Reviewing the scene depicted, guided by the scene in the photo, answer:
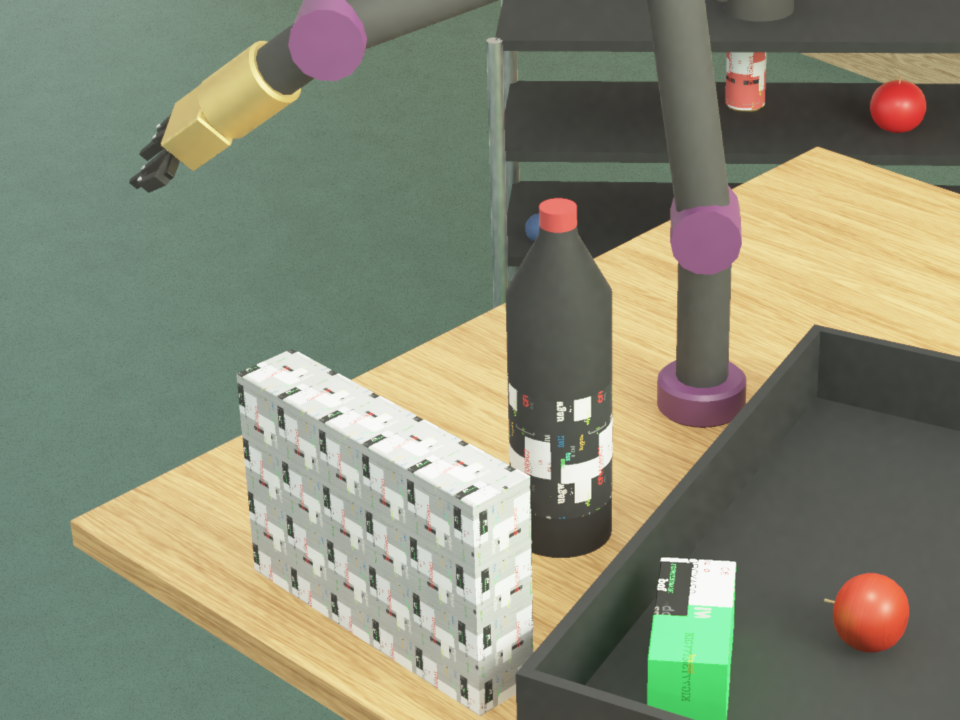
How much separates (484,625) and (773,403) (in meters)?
0.45

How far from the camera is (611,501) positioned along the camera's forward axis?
1911 millimetres

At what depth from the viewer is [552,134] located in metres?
2.94

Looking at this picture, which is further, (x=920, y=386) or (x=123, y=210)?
(x=123, y=210)

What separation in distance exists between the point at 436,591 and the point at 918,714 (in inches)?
14.96

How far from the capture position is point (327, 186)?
4.32 meters

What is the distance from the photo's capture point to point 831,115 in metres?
2.97

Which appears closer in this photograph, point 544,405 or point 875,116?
point 544,405

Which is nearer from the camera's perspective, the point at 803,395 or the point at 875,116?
the point at 803,395

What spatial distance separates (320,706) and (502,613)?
1268 mm

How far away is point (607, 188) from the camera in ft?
10.35

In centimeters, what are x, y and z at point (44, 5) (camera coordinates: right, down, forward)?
(-102.8, -83.7, 524.6)

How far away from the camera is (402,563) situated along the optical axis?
171.6cm

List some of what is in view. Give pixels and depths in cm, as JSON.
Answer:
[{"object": "box", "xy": [692, 638], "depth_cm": 167.4}]

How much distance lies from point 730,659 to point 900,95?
1.32 metres

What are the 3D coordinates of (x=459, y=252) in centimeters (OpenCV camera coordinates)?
(-3.7, -19.6, 405.2)

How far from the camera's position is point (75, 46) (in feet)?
16.43

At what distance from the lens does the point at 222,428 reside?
353.1 centimetres
